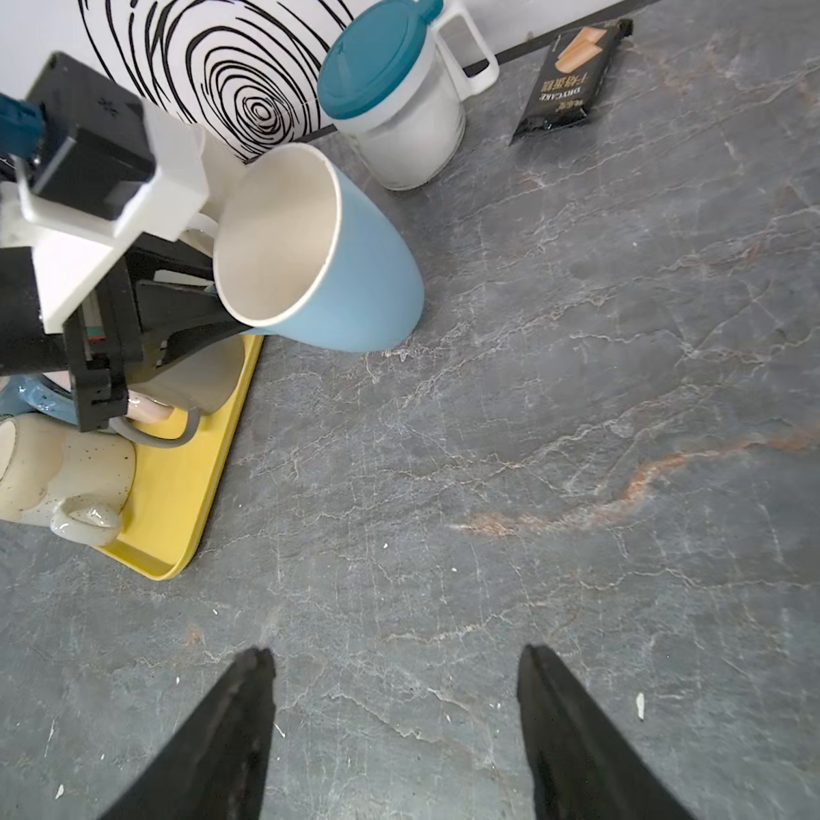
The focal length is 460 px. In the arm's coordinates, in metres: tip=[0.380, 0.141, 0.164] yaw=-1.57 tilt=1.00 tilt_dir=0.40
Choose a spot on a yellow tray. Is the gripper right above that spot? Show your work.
Yellow tray: at (179, 511)
Going straight down, the gripper lands at: (558, 645)
Error right in the picture ≈ -0.296 m
Error up in the picture ≈ 0.092 m
Picture right, in the arm's axes = (cos(yaw), sin(yaw)) = (cos(-1.57), sin(-1.57)) = (0.001, -1.000)
Picture up, in the arm's axes = (-sin(yaw), cos(yaw)) = (1.000, 0.001)
Move = error right × picture right + error up × picture up = -0.296 × (0.001, -1.000) + 0.092 × (1.000, 0.001) = (0.092, 0.296) m
New position = tip + move = (0.380, 0.141) + (0.092, 0.296) = (0.472, 0.437) m
Distance to move = √(0.092² + 0.296²) = 0.310 m
Lined up (within 0.02 m)? 0.310 ≥ 0.02, so no
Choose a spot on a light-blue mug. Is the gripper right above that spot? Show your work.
Light-blue mug: at (357, 285)
Going straight down, the gripper lands at: (558, 645)
Error right in the picture ≈ -0.058 m
Error up in the picture ≈ 0.158 m
Picture right, in the arm's axes = (cos(yaw), sin(yaw)) = (cos(-1.57), sin(-1.57)) = (0.001, -1.000)
Picture up, in the arm's axes = (-sin(yaw), cos(yaw)) = (1.000, 0.001)
Move = error right × picture right + error up × picture up = -0.058 × (0.001, -1.000) + 0.158 × (1.000, 0.001) = (0.158, 0.058) m
New position = tip + move = (0.380, 0.141) + (0.158, 0.058) = (0.538, 0.199) m
Distance to move = √(0.158² + 0.058²) = 0.168 m
Lined up (within 0.02 m)? 0.168 ≥ 0.02, so no
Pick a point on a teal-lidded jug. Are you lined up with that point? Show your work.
Teal-lidded jug: at (379, 63)
Going straight down, the gripper lands at: (558, 645)
Error right in the picture ≈ -0.043 m
Error up in the picture ≈ 0.313 m
Picture right, in the arm's axes = (cos(yaw), sin(yaw)) = (cos(-1.57), sin(-1.57)) = (0.001, -1.000)
Picture up, in the arm's axes = (-sin(yaw), cos(yaw)) = (1.000, 0.001)
Move = error right × picture right + error up × picture up = -0.043 × (0.001, -1.000) + 0.313 × (1.000, 0.001) = (0.313, 0.043) m
New position = tip + move = (0.380, 0.141) + (0.313, 0.043) = (0.693, 0.184) m
Distance to move = √(0.313² + 0.043²) = 0.316 m
Lined up (within 0.02 m)? 0.316 ≥ 0.02, so no
